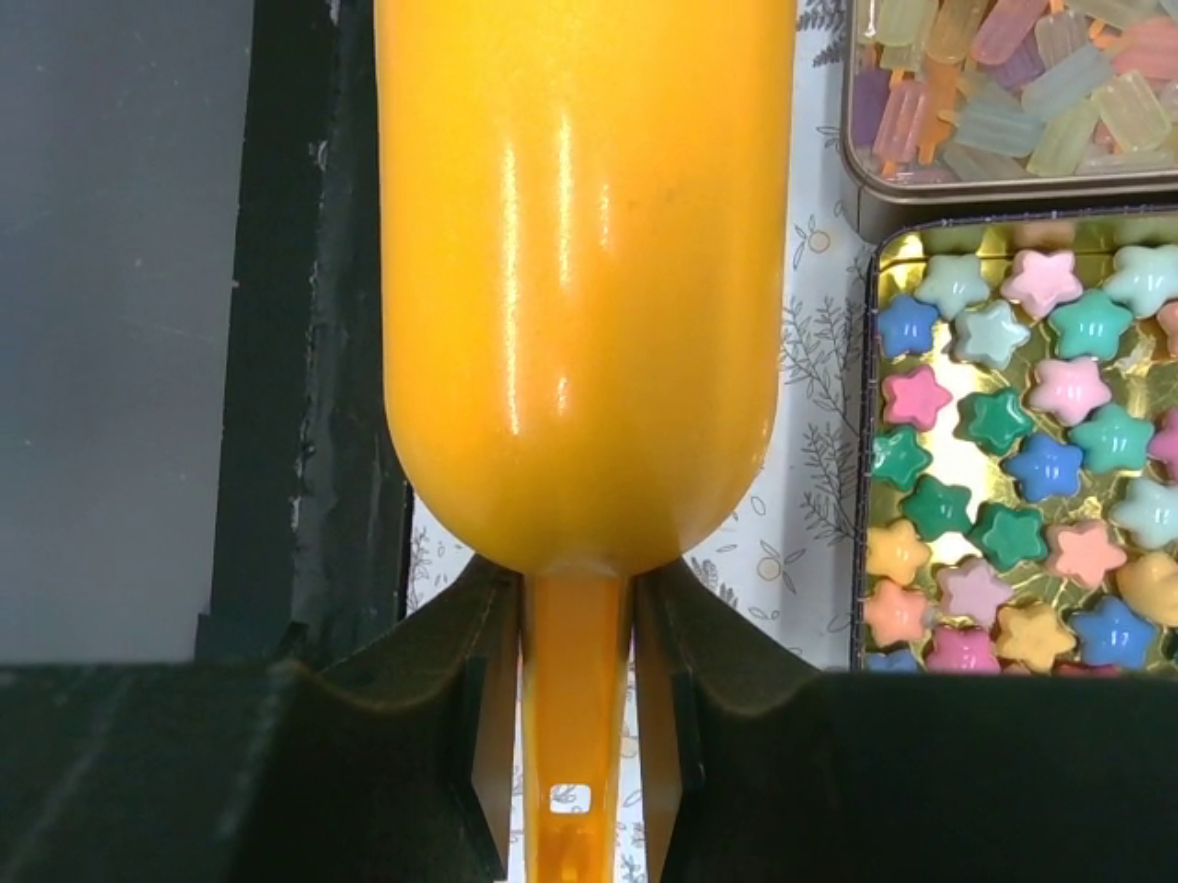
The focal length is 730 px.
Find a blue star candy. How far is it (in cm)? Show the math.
Pixel: (1044, 470)
Endpoints: (1043, 433), (1043, 499)
Apparent size = 499 − 433 = 66 px
Physical size ≈ 2.3 cm
Depth = focal length × physical size ÷ apparent size = 730 × 2.3 ÷ 66 = 25.4 cm
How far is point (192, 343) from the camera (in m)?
0.398
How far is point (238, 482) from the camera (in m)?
0.384
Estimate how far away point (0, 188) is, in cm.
45.4
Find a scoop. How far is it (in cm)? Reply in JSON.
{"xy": [586, 151], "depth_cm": 8.1}
